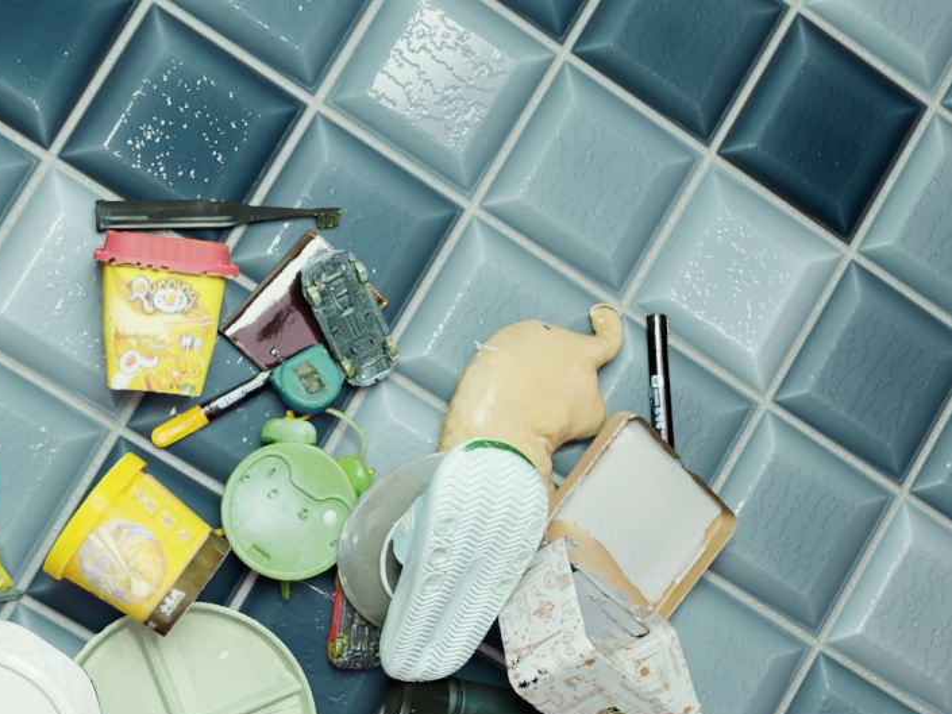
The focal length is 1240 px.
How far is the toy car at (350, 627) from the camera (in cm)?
108.4
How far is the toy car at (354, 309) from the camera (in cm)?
106.2
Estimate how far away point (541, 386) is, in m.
1.046
